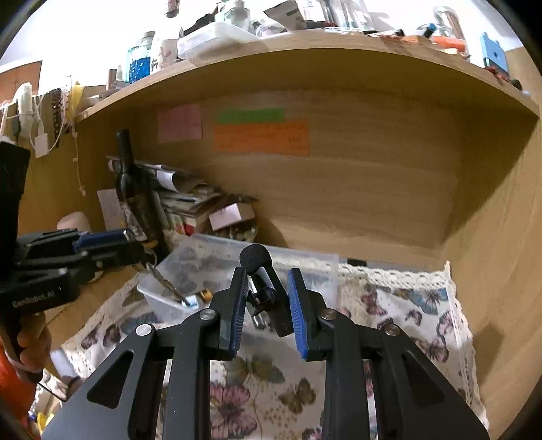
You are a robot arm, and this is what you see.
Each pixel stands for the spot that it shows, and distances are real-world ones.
How much distance lies between the spot at (180, 267) and the spot at (401, 227), point to point? Roughly is fine. Use a full sentence. -> As the crow flies, the spot at (180, 267) to the spot at (401, 227) is 18 inches.
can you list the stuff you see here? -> there's a clear plastic bin, a dark bottle, a patterned tablecloth, a stack of papers or books, a wooden shelf with assorted items on top, and a black gripper.
Tell me if the spot at (401, 227) is beyond 30 inches from the camera. Answer yes or no. -> no
Compute the depth of the spot at (236, 265) in camera coordinates. Roughly is fine. Use a full sentence. -> From the lens, the spot at (236, 265) is about 16 inches away.
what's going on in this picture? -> a robot gripper with black fingers is held over a table with a floral cloth, where a clear plastic bin sits below a cluttered wooden shelf.
From the camera, how far is the cloth located at (406, 304)? Roughly is fine. Use a full sentence. -> The cloth located at (406, 304) has a depth from the camera of 11 inches.
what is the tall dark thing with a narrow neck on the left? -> it's a dark bottle.
